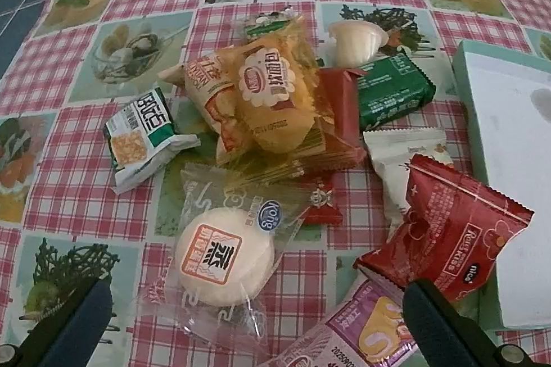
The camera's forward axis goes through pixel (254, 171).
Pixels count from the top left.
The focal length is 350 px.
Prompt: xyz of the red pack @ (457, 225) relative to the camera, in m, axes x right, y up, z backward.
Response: (0.097, -0.021, -0.145)

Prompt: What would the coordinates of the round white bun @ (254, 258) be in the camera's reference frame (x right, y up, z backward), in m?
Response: (0.000, -0.040, -0.180)

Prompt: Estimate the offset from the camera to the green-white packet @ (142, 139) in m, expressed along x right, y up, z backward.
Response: (-0.078, 0.030, -0.233)

